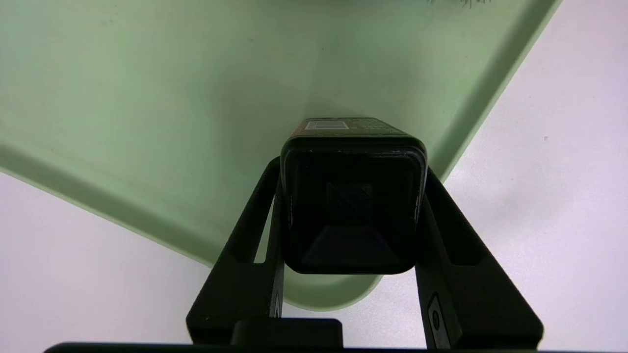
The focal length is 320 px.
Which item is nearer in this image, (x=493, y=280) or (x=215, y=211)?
(x=493, y=280)

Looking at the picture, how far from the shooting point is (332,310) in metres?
0.183

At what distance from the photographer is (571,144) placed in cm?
16.3

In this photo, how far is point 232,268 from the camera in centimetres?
8.2

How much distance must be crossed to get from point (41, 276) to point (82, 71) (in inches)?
4.88

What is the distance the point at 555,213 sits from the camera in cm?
17.2

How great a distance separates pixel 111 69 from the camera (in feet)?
0.505

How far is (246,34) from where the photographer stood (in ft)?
0.489

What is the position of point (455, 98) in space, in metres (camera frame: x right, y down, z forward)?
(0.068, -0.039, 0.156)

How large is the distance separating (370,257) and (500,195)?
4.25 inches

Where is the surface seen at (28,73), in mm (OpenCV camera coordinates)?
(-141, -51, 155)

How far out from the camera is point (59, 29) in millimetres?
149

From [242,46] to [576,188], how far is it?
18.8 centimetres

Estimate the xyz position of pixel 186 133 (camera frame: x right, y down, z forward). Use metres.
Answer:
(-0.066, -0.023, 0.162)

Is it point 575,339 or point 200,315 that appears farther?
point 575,339

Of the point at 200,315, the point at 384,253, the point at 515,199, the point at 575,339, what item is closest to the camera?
the point at 200,315

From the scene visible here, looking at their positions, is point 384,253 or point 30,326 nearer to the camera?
point 384,253

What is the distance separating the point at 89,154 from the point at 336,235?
0.145 m

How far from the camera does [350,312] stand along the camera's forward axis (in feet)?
0.622

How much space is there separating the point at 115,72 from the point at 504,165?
202mm

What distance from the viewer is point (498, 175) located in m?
0.167

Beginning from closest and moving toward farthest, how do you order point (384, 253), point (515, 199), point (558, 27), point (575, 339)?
point (384, 253)
point (558, 27)
point (515, 199)
point (575, 339)

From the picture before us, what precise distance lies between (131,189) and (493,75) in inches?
7.64
